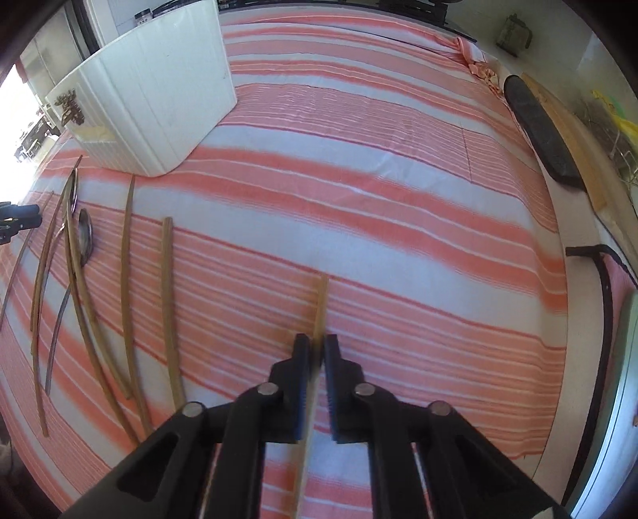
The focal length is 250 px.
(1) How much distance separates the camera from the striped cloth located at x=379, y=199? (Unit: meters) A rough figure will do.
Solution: 0.15 m
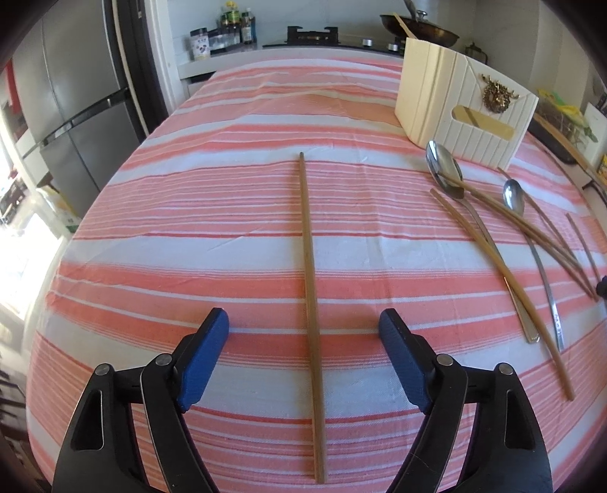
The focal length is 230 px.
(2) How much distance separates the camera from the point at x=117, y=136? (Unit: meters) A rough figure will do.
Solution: 0.59 m
